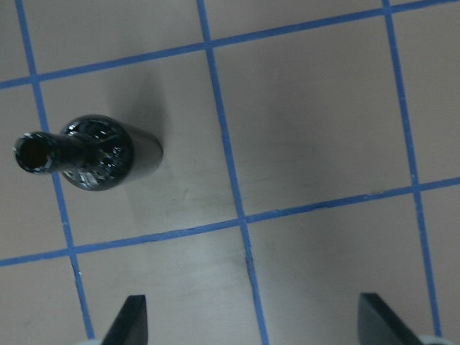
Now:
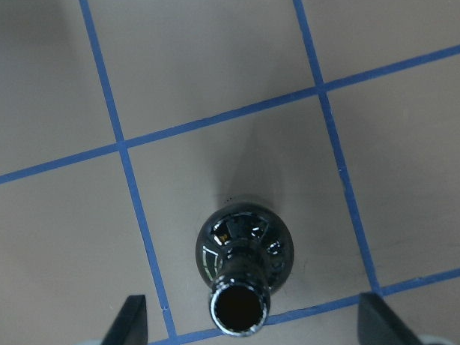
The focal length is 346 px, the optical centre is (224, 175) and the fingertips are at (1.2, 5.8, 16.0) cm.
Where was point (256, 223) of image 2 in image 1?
[106, 130]
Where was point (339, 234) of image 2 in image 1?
[214, 169]
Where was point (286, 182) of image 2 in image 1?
[173, 121]
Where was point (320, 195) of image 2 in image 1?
[201, 135]
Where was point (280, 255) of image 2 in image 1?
[119, 157]
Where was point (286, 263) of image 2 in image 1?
[124, 163]
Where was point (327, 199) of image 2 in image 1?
[207, 139]
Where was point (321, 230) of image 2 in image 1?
[200, 165]
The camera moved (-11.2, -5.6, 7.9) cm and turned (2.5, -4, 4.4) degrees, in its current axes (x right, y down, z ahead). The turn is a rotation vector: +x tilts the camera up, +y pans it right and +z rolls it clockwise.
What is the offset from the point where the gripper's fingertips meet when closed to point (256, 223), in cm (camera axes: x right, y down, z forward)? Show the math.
In image 1: (106, 130)
Lens distortion: small
With the camera's turn undone = (106, 130) rotated by (-2.5, 4, -4.4) degrees = (130, 154)
Parallax in x = 130 - 256 = -126 px
Pixels from centre = 130 - 224 = -94 px
Depth = (focal length × move right - pixels from centre × move ahead) / parallax = (346 × (-11.2) - (-94) × 7.9) / (-126) = (-3875.2 - (-742.6)) / (-126) = -3132.6 / (-126) = 24.9 cm
Right of the camera = (x - centre x) × depth / focal length = (256 - 224) × 24.9 / 346 = 2.3 cm
Down from the camera = (y - centre y) × depth / focal length = (223 - 175) × 24.9 / 346 = 3.5 cm
From the fingertips = (right, down, depth) - fingertips = (2.3, 3.5, 24.9) - (1.2, 5.8, 16.0) = (1.1, -2.3, 8.9) cm
Between the fingers? no
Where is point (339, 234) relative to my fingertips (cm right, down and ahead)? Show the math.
In image 1: (214, 169)
Lens distortion: small
With the camera's turn undone = (214, 169) rotated by (-2.5, 4, -4.4) degrees = (238, 184)
Parallax in x = 238 - 339 = -101 px
Pixels from centre = 238 - 224 = 14 px
Depth = (focal length × move right - pixels from centre × move ahead) / parallax = (346 × (-11.2) - 14 × 7.9) / (-101) = (-3875.2 - 110.6) / (-101) = -3985.8 / (-101) = 39.5 cm
Right of the camera = (x - centre x) × depth / focal length = (339 - 224) × 39.5 / 346 = 13.1 cm
Down from the camera = (y - centre y) × depth / focal length = (234 - 175) × 39.5 / 346 = 6.7 cm
From the fingertips = (right, down, depth) - fingertips = (13.1, 6.7, 39.5) - (1.2, 5.8, 16.0) = (11.9, 0.9, 23.5) cm
Between the fingers? no
